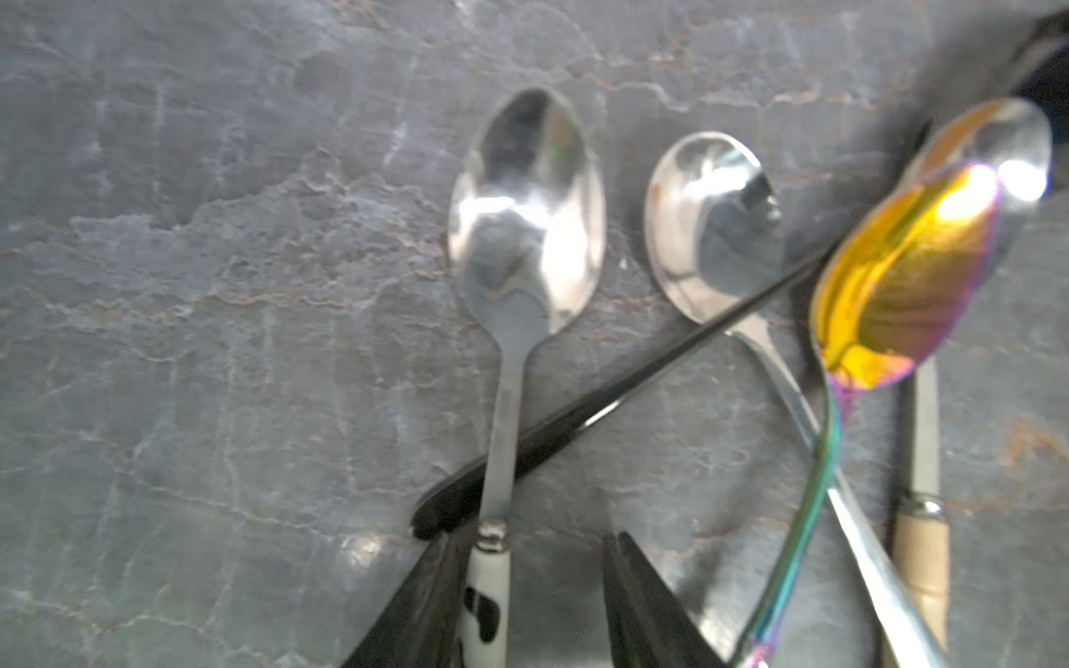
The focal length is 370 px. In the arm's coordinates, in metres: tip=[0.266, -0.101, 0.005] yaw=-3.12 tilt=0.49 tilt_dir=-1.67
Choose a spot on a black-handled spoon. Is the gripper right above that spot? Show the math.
Black-handled spoon: pixel (635, 375)
Going straight down, the gripper lands at: (530, 542)
Offset right in the image: about 0.029 m
Offset up in the image: about 0.040 m
Image right, in the arm's axes = (cos(yaw), sin(yaw)) = (cos(-3.12), sin(-3.12)) = (-1.000, -0.022)
Image up, in the arm's axes = (-sin(yaw), cos(yaw)) = (0.022, -1.000)
Move = offset right * image right + offset up * image up = 0.029 * (-1.000, -0.022) + 0.040 * (0.022, -1.000) = (-0.028, -0.041) m
Target = tip + move = (0.266, -0.101) + (-0.028, -0.041) = (0.238, -0.142) m
Length of the move = sqrt((-0.028)^2 + (-0.041)^2) = 0.050 m
Lined up (within 0.02 m)? 0.050 >= 0.02, so no
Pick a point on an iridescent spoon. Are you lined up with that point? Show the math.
Iridescent spoon: pixel (902, 276)
Going straight down, the gripper lands at: (530, 542)
Offset right in the image: about 0.088 m
Offset up in the image: about 0.063 m
Image right, in the arm's axes = (cos(yaw), sin(yaw)) = (cos(-3.12), sin(-3.12)) = (-1.000, -0.022)
Image up, in the arm's axes = (-sin(yaw), cos(yaw)) = (0.022, -1.000)
Move = offset right * image right + offset up * image up = 0.088 * (-1.000, -0.022) + 0.063 * (0.022, -1.000) = (-0.087, -0.065) m
Target = tip + move = (0.266, -0.101) + (-0.087, -0.065) = (0.179, -0.166) m
Length of the move = sqrt((-0.087)^2 + (-0.065)^2) = 0.109 m
Lined up (within 0.02 m)? 0.109 >= 0.02, so no
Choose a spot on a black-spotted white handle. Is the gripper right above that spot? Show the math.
Black-spotted white handle: pixel (487, 607)
Going straight down, the gripper lands at: (530, 542)
Offset right in the image: about -0.011 m
Offset up in the image: about -0.008 m
Image right, in the arm's axes = (cos(yaw), sin(yaw)) = (cos(-3.12), sin(-3.12)) = (-1.000, -0.022)
Image up, in the arm's axes = (-sin(yaw), cos(yaw)) = (0.022, -1.000)
Move = offset right * image right + offset up * image up = -0.011 * (-1.000, -0.022) + (-0.008) * (0.022, -1.000) = (0.011, 0.008) m
Target = tip + move = (0.266, -0.101) + (0.011, 0.008) = (0.277, -0.093) m
Length of the move = sqrt(0.011^2 + 0.008^2) = 0.014 m
Lined up (within 0.02 m)? 0.014 < 0.02, so yes
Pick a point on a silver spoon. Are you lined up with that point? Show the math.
Silver spoon: pixel (711, 225)
Going straight down, the gripper lands at: (530, 542)
Offset right in the image: about 0.047 m
Offset up in the image: about 0.077 m
Image right, in the arm's axes = (cos(yaw), sin(yaw)) = (cos(-3.12), sin(-3.12)) = (-1.000, -0.022)
Image up, in the arm's axes = (-sin(yaw), cos(yaw)) = (0.022, -1.000)
Move = offset right * image right + offset up * image up = 0.047 * (-1.000, -0.022) + 0.077 * (0.022, -1.000) = (-0.045, -0.078) m
Target = tip + move = (0.266, -0.101) + (-0.045, -0.078) = (0.221, -0.179) m
Length of the move = sqrt((-0.045)^2 + (-0.078)^2) = 0.090 m
Lined up (within 0.02 m)? 0.090 >= 0.02, so no
